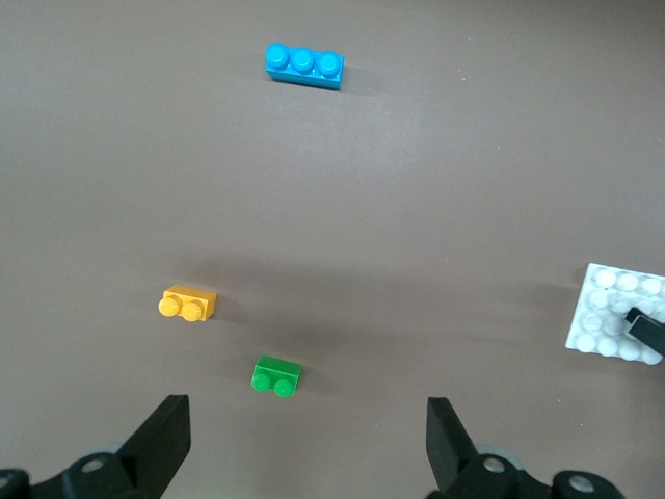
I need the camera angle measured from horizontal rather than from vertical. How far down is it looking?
approximately 81°
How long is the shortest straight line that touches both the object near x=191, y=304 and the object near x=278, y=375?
approximately 9.3 centimetres
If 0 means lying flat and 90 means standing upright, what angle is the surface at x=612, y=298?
approximately 4°
